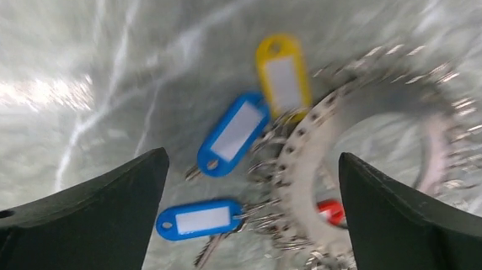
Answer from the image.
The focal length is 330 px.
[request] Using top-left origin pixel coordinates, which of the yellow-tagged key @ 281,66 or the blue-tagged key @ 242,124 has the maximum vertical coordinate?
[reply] the blue-tagged key
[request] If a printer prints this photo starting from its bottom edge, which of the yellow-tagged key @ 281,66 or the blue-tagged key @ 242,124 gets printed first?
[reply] the blue-tagged key
